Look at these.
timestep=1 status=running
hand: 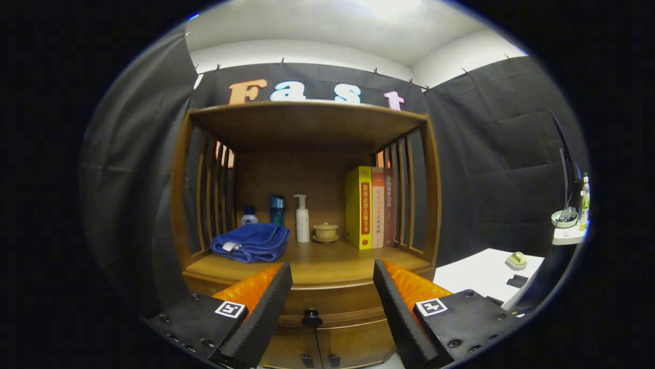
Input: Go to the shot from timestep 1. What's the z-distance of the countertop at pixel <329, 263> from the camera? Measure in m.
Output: Estimated at 0.377 m.
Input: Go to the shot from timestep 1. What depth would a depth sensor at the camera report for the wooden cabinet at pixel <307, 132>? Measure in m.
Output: Roughly 0.507 m from the viewpoint.
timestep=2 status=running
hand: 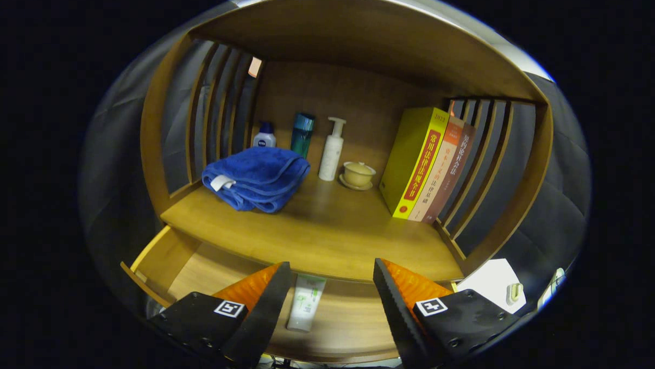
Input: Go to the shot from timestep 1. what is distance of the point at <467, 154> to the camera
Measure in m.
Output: The depth is 1.123 m.
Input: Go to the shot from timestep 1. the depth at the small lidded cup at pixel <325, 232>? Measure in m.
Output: Roughly 0.569 m from the viewpoint.
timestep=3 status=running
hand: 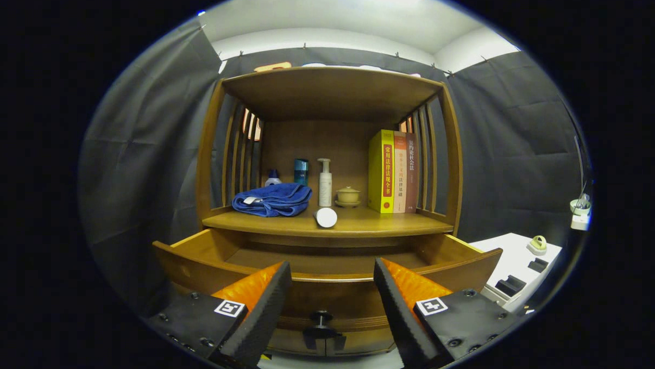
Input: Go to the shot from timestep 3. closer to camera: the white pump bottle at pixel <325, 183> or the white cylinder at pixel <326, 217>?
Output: the white cylinder
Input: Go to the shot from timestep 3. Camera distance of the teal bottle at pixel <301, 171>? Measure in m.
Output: Roughly 0.638 m from the viewpoint.
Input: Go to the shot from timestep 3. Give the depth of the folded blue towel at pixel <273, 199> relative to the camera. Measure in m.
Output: That's 0.407 m.
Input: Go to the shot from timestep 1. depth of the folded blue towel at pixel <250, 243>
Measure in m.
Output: Somewhere near 0.377 m.
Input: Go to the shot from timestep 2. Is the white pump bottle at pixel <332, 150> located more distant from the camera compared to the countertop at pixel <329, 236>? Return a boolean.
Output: true
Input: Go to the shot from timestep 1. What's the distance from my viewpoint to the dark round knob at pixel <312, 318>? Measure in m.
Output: I'd say 0.243 m.
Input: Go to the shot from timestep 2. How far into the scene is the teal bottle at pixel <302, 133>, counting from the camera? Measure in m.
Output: Around 0.449 m.
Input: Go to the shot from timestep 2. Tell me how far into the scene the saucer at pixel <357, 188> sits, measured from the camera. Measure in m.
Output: About 0.452 m from the camera.
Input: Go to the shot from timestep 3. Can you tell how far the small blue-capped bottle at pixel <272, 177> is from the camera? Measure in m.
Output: It's roughly 0.645 m from the lens.
